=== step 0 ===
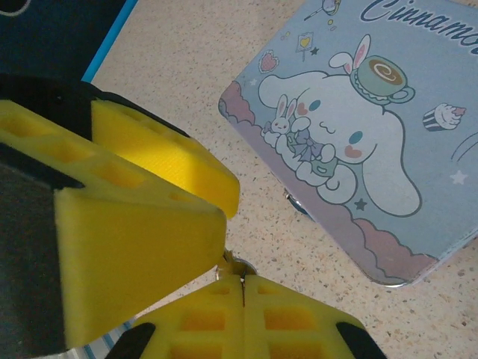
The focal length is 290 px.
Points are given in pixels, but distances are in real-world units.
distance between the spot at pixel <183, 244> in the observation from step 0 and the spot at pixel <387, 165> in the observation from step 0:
11.5 centimetres.
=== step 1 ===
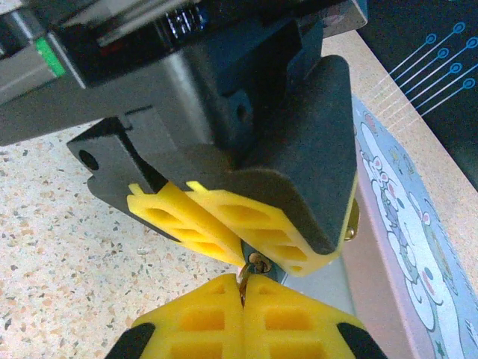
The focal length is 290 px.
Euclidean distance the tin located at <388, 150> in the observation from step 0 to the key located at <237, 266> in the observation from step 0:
10.1 centimetres.
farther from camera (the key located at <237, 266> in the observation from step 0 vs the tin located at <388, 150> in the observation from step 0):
The tin.
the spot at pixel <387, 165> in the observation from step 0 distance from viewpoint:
14.2 centimetres.
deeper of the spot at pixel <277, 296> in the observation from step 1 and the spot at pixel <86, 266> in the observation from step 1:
The spot at pixel <86, 266> in the observation from step 1.
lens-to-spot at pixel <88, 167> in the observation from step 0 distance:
6.3 centimetres.
